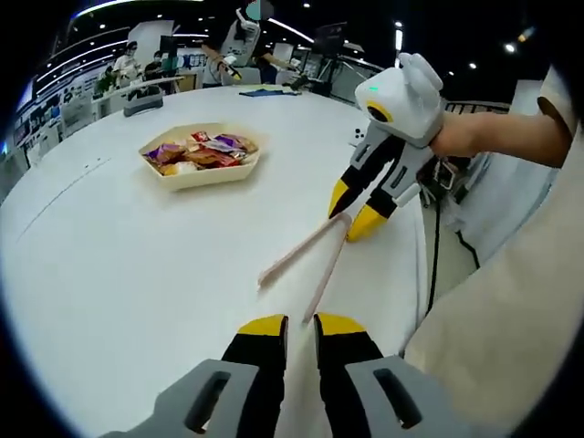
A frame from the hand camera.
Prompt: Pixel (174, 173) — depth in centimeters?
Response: Along the camera's viewing axis, pixel (174, 173) is 20.1 cm out.

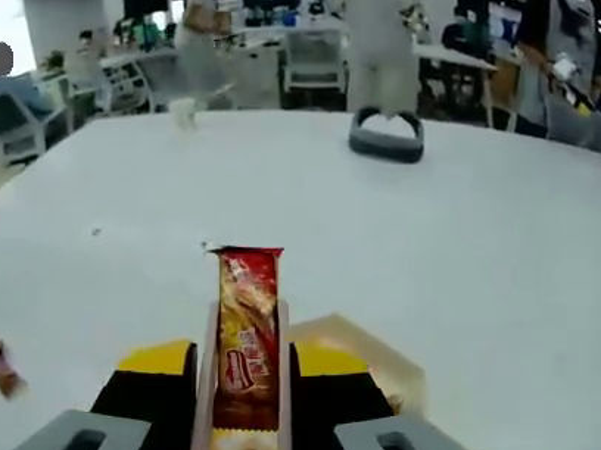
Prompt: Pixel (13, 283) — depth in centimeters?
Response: Along the camera's viewing axis, pixel (13, 283) is 33.4 cm out.

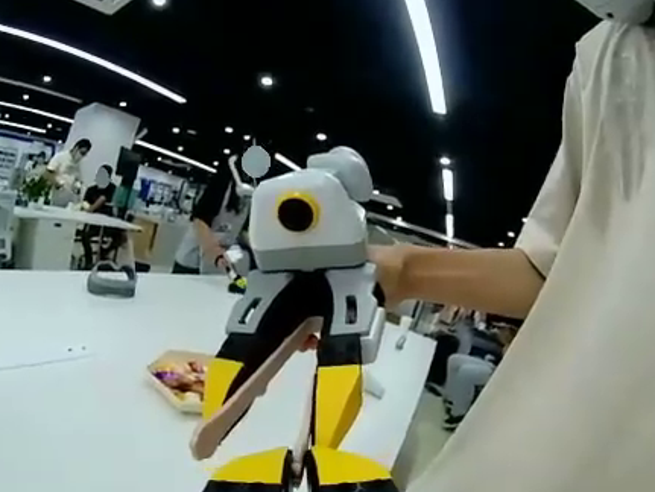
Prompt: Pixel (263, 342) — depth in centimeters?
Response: Along the camera's viewing axis, pixel (263, 342) is 18.1 cm out.

